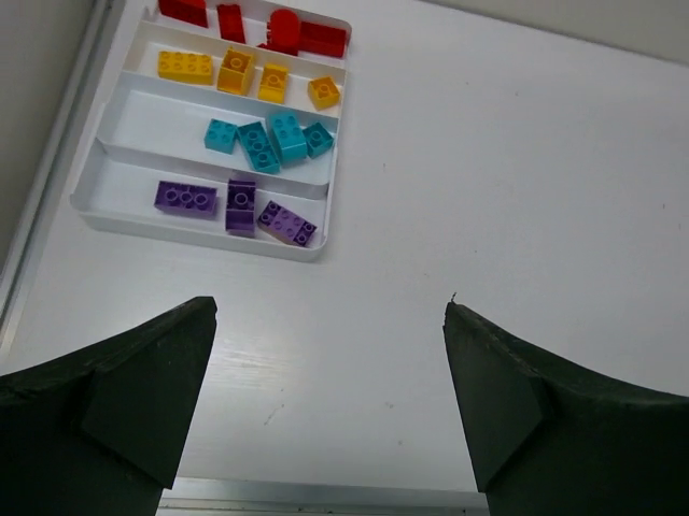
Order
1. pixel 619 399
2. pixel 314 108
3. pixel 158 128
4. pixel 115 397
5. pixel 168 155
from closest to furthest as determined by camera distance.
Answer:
pixel 619 399, pixel 115 397, pixel 168 155, pixel 158 128, pixel 314 108

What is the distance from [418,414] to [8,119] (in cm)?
54.4

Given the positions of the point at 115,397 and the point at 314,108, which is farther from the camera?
the point at 314,108

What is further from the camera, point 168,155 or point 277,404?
point 168,155

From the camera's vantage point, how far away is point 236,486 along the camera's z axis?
41.5cm

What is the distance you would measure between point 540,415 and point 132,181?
20.02 inches

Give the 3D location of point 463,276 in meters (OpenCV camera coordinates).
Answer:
(0.149, 0.019, 0.531)

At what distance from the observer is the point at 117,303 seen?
44.3cm

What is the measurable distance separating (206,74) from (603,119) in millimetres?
598

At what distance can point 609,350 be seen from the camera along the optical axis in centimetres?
53.8

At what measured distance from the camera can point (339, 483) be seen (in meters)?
0.432

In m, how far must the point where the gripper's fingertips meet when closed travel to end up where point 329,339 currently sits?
0.333

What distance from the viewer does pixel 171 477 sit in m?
0.115

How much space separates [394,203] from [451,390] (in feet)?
0.780

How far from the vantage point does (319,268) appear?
0.497 meters

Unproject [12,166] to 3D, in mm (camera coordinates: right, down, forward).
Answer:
(-361, -104, 454)

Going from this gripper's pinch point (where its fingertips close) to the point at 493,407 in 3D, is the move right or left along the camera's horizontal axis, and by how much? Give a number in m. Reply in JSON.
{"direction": "right", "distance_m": 0.041}

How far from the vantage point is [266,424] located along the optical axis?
436 mm

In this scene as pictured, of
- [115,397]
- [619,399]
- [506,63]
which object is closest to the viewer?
[619,399]

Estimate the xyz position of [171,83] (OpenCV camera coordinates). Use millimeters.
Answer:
(-210, -217, 509)

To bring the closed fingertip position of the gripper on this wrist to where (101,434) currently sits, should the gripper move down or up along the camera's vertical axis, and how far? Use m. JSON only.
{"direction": "down", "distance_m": 0.017}

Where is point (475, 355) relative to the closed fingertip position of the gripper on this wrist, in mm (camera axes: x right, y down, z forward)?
(41, 8, -37)

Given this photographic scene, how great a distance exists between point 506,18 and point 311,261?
53.6 centimetres

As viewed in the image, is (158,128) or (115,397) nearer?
(115,397)

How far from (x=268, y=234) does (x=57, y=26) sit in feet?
1.195

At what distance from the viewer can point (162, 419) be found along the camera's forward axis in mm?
108

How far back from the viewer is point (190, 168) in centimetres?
48.6
